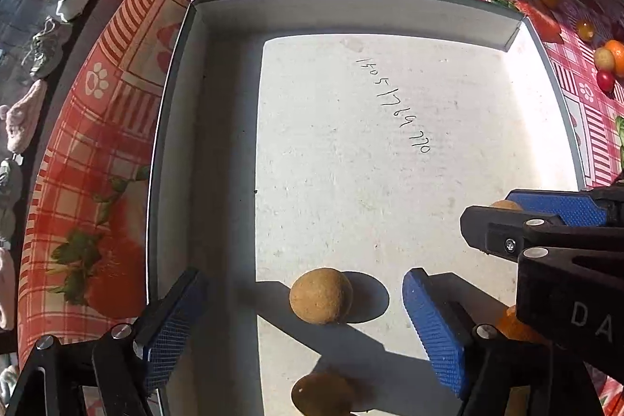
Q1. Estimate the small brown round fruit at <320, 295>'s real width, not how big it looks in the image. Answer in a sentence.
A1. For the small brown round fruit at <320, 295>, the width is 2.5cm.

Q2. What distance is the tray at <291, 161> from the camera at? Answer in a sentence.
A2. From where the picture was taken, the tray at <291, 161> is about 14.5cm away.

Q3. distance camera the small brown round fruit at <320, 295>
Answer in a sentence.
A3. The small brown round fruit at <320, 295> has a depth from the camera of 11.2cm.

